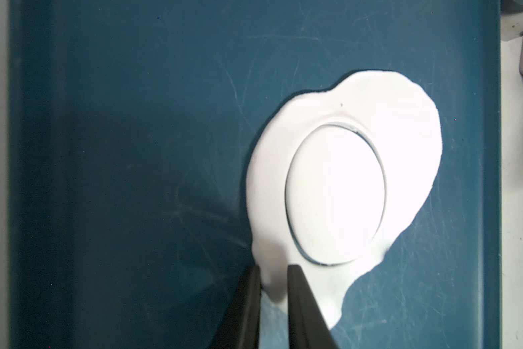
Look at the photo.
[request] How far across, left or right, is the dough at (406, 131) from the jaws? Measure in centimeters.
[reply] right by 7.8 centimeters
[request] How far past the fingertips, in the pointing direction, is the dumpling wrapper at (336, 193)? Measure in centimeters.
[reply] 2.8 centimeters
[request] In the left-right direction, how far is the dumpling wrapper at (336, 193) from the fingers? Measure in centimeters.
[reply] right by 3.0 centimeters
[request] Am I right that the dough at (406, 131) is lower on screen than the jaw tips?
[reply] no
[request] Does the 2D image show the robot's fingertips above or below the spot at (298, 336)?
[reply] above
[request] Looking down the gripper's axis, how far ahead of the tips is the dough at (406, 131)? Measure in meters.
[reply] 0.061 meters
